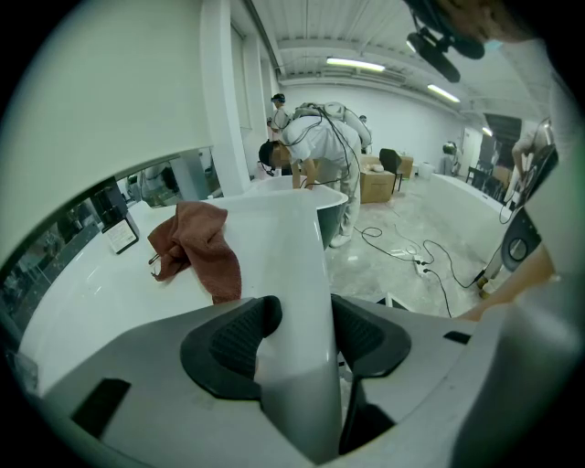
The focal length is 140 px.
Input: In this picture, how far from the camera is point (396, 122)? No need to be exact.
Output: 262 centimeters
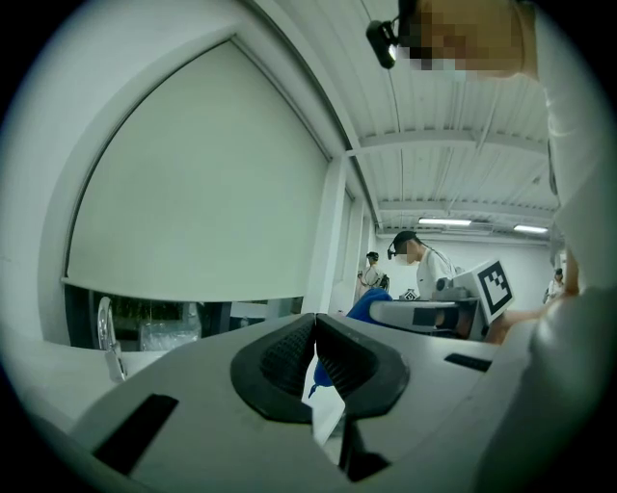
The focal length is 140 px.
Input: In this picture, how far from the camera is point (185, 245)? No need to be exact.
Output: 50 centimeters
